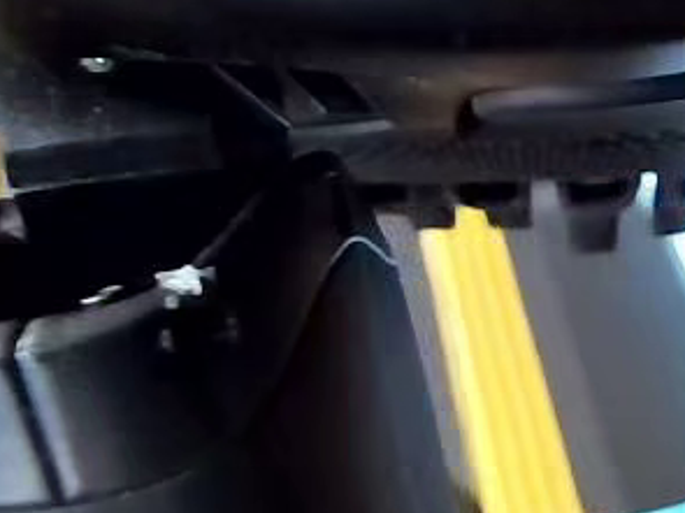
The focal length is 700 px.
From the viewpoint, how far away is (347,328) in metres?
0.075

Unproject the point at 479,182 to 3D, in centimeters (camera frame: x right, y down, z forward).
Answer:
(1.8, -1.0, 9.2)

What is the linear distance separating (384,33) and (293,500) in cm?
4.0

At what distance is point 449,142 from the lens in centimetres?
7.7

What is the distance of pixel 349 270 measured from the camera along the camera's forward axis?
7.9 cm

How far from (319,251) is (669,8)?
0.131ft

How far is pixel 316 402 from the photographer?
0.067 meters

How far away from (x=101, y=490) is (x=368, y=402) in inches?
1.02

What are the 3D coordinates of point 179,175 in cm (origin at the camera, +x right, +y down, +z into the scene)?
(-1.5, -0.8, 7.1)

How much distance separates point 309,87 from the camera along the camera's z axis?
0.070m

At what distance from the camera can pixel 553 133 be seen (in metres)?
0.072

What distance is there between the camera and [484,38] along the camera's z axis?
55 millimetres

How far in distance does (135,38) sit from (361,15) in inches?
0.77

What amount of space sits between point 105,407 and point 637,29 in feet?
0.168

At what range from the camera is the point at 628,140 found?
7.1 cm

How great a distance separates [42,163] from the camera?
75 mm

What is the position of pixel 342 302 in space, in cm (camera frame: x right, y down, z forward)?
(0.0, 0.5, 7.6)
